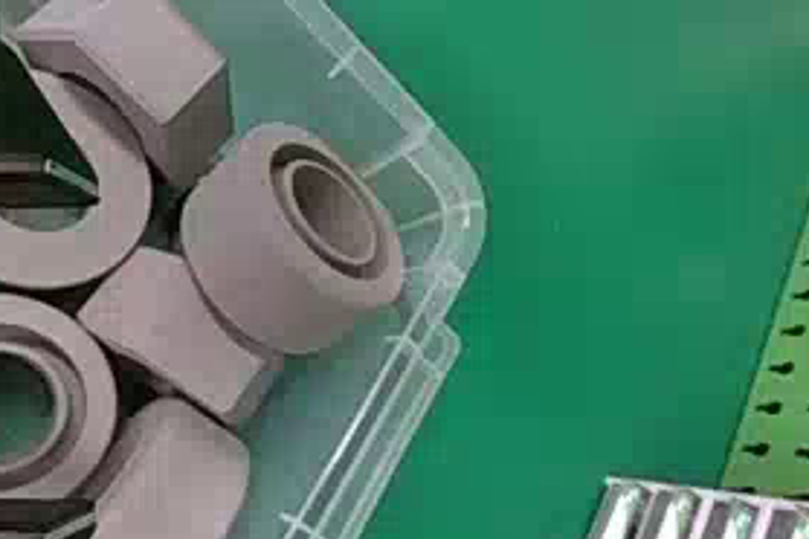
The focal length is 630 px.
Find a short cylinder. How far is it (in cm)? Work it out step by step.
Location: (187, 502)
Opposite edges: (106, 490), (223, 533)
Size in the image = √((223 - 106)² + (533 - 490)²) = 125 px
True size ≈ 5.1 cm
Distance = focal length · true size / size in the image = 630 · 5.1 / 125 = 25.7 cm
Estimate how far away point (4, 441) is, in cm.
31.5
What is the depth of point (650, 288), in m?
0.597
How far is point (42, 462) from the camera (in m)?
0.280
